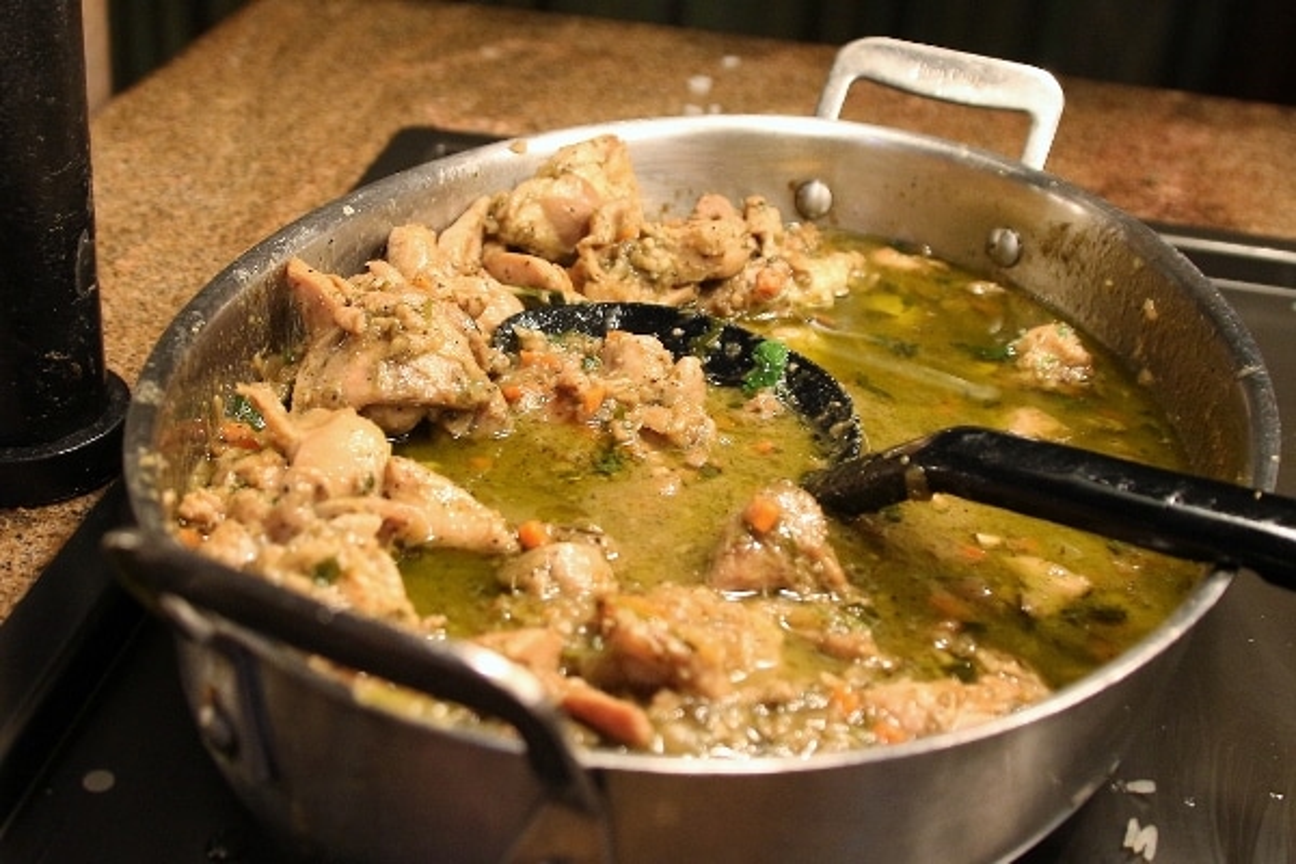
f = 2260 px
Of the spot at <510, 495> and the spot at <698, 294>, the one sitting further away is the spot at <698, 294>.
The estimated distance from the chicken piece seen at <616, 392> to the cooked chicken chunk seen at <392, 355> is 7.4 cm.
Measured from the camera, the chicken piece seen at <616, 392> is 70.2 cm away.
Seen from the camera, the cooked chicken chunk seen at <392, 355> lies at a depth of 67.0 cm.
